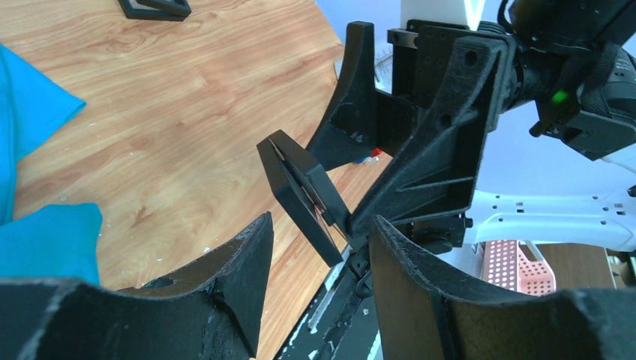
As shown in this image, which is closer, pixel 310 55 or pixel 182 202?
pixel 182 202

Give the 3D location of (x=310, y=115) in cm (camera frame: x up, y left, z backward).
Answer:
(10.8, 2.1, -51.4)

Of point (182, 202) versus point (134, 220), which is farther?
point (182, 202)

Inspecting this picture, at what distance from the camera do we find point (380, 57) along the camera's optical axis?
0.560m

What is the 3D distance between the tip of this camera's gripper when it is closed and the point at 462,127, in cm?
9.9

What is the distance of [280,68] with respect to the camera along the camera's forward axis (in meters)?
0.498

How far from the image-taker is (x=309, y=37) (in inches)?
22.65

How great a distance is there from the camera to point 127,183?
30.3cm

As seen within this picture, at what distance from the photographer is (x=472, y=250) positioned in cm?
76.2

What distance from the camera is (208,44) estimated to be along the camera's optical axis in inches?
16.41

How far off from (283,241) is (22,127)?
269mm

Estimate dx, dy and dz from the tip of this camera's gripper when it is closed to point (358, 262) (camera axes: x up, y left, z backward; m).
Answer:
(-0.098, -0.052, -0.326)

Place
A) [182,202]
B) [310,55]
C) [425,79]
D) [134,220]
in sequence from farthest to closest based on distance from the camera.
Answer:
[310,55], [182,202], [134,220], [425,79]

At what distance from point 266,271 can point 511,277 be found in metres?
0.720

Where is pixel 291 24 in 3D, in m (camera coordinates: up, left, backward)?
(0.272, 0.056, -0.552)

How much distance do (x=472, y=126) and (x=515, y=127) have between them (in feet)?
1.861

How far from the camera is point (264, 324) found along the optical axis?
354 millimetres

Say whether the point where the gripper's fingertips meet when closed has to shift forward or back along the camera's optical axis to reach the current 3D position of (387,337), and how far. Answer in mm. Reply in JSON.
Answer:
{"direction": "back", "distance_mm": 44}

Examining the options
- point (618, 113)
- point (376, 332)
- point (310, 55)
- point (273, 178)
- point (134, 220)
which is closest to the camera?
point (273, 178)

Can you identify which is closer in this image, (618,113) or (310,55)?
(618,113)

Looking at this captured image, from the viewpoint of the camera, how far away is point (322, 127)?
9.27 inches

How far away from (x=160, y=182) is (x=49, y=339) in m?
0.324

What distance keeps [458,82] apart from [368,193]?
74 mm

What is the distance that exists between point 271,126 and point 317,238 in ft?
0.968

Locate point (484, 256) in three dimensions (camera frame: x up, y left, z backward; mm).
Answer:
(-179, -389, -782)

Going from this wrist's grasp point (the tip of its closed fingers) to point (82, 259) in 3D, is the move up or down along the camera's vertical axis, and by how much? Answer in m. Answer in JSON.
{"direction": "down", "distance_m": 0.044}

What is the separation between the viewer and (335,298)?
0.436 meters
